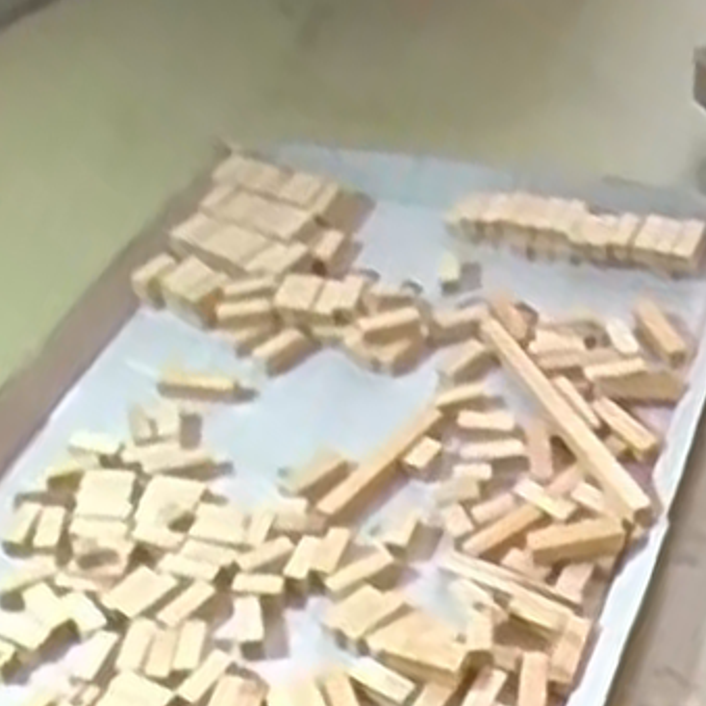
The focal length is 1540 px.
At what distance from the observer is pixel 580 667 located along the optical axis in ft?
1.944

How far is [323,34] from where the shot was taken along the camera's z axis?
3.358 feet

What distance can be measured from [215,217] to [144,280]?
59 mm

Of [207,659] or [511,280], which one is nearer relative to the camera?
[207,659]

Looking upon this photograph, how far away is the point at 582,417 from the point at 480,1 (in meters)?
0.416

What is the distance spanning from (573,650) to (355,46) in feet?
1.707

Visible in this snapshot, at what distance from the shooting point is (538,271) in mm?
784

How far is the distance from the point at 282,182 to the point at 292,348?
0.130 meters

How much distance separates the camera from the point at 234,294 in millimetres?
781

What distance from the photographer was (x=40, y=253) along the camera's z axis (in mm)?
873

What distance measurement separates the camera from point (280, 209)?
832 mm

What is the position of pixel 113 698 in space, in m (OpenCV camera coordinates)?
(-0.091, 0.132, 0.598)

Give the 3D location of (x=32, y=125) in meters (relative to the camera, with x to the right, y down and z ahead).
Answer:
(-0.199, -0.142, 0.973)

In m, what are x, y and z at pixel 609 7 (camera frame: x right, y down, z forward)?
(0.164, -0.221, 0.974)

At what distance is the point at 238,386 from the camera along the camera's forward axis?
2.462 ft

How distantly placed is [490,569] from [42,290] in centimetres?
33.8

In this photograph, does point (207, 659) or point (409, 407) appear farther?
point (409, 407)

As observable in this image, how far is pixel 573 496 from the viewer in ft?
2.150

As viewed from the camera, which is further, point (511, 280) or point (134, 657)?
point (511, 280)

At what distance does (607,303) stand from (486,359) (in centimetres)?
6.8

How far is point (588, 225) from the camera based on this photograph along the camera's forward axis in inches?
30.77
